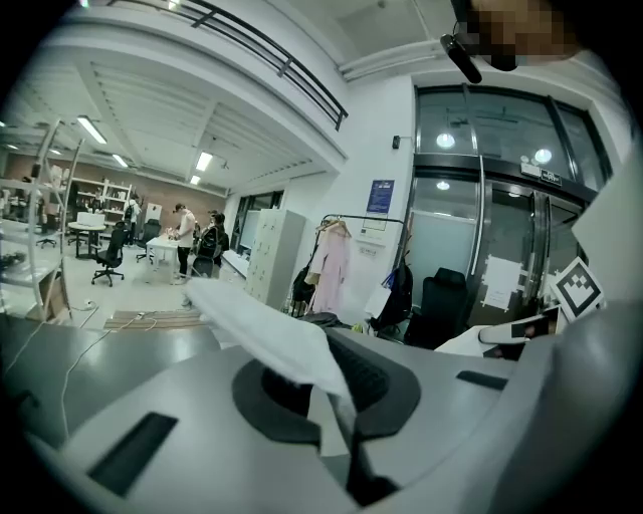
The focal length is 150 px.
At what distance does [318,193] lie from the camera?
2.53 m

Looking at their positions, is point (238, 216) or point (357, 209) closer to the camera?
point (357, 209)

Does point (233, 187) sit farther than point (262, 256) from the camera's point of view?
Yes

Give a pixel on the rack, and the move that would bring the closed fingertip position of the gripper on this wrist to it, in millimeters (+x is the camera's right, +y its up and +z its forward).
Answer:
(361, 217), offset (542, 533, 1796)

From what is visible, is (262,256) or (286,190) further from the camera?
(286,190)

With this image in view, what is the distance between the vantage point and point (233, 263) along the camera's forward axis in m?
4.52

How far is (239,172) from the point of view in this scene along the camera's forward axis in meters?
3.63

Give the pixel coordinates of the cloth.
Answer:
[263,330]

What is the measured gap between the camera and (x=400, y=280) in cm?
111.8

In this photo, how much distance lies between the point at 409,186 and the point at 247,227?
4724 mm

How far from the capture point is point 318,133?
175.9cm

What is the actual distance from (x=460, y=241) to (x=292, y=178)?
3.19 metres

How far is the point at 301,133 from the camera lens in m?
1.59

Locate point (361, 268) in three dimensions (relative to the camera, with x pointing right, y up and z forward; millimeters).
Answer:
(548, -188, 1921)

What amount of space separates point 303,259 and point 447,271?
6.693ft

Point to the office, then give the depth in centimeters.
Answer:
(186, 240), 251.1 centimeters

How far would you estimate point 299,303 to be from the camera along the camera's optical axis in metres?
1.91

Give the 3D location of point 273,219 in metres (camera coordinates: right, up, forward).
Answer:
(-0.763, 0.591, 2.486)

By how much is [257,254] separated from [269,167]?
2073 mm

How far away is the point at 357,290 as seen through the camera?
1.92 metres
